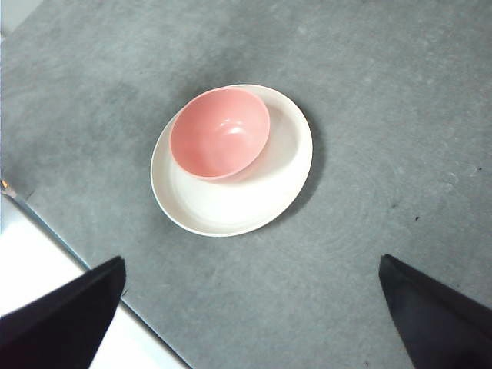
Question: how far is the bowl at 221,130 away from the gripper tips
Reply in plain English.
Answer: Measured at the fingertips, my distance to the bowl at 221,130 is 33.4 cm.

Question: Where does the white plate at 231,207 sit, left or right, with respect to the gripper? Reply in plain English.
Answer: The white plate at 231,207 is positioned to the gripper's left.

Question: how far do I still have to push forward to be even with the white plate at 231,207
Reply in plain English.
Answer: The fingertips would draw even with the white plate at 231,207 after a forward move of 26.3 cm.

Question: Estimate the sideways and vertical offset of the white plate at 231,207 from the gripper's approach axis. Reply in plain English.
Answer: The sideways and vertical offset from the gripper's axis to the white plate at 231,207 is 2.4 cm left and 10.0 cm down.

